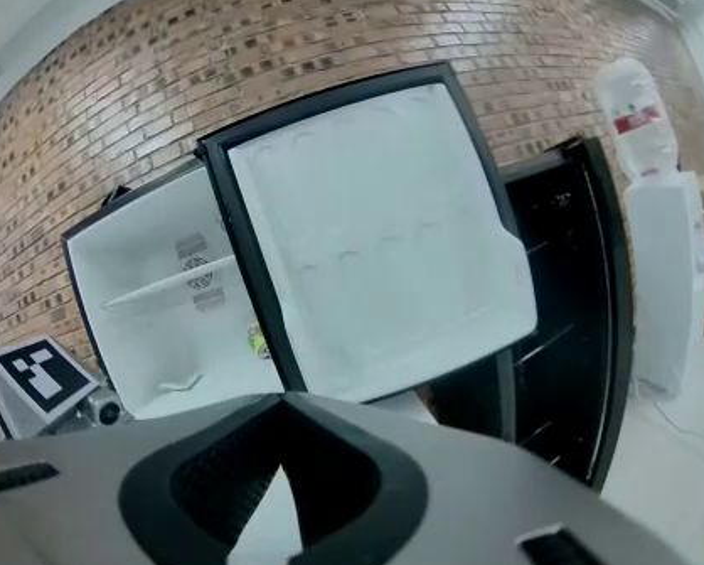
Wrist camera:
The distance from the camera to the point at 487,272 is 0.367 metres.
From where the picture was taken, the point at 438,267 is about 0.366 metres away.
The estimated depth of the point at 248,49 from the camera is 0.613 metres.
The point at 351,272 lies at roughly 0.353 metres from the camera.
